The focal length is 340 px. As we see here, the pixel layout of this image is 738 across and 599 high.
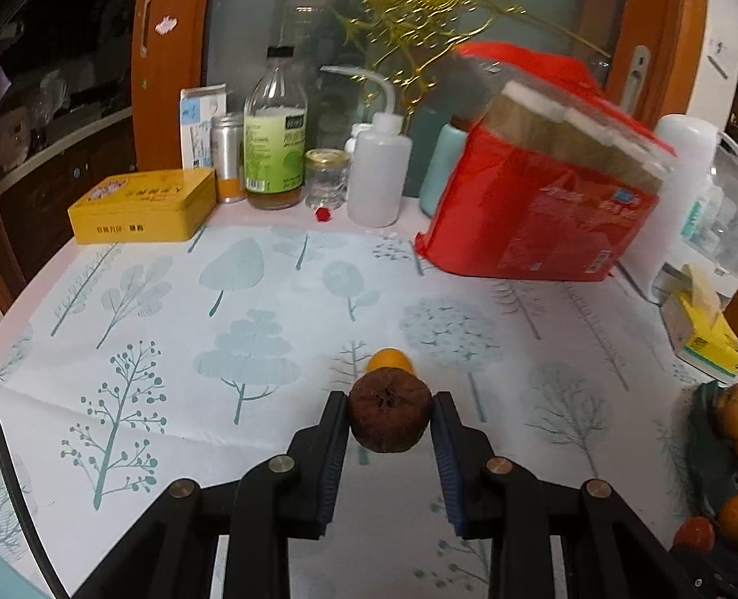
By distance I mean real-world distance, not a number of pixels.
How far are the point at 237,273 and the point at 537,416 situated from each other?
277mm

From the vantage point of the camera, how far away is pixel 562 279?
358 mm

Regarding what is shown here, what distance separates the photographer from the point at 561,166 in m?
0.235

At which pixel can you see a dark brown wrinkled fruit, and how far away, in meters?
(389,412), 0.105 meters

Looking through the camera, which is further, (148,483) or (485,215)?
(485,215)

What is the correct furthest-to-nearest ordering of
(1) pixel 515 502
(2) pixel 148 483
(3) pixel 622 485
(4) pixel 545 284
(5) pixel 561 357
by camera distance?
(4) pixel 545 284
(5) pixel 561 357
(3) pixel 622 485
(2) pixel 148 483
(1) pixel 515 502

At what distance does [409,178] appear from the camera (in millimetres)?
478

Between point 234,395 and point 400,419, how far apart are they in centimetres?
13.6

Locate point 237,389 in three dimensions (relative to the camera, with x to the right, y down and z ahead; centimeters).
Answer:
(-8.6, 5.7, 20.0)

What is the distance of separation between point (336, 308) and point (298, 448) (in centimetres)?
19.2

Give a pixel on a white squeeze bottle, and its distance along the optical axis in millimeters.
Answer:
(379, 172), 344 millimeters

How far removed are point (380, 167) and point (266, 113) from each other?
0.471ft

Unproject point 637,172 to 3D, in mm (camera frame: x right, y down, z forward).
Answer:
(280, -140, 250)

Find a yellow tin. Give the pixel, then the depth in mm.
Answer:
(142, 210), 290 mm

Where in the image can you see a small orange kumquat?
(389,360)

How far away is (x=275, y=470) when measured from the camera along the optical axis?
0.227 ft

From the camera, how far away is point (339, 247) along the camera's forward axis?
0.341 metres

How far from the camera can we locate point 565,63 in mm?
209

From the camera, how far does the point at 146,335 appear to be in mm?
219

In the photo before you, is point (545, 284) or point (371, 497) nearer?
point (371, 497)

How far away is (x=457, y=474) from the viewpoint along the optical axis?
6.9cm
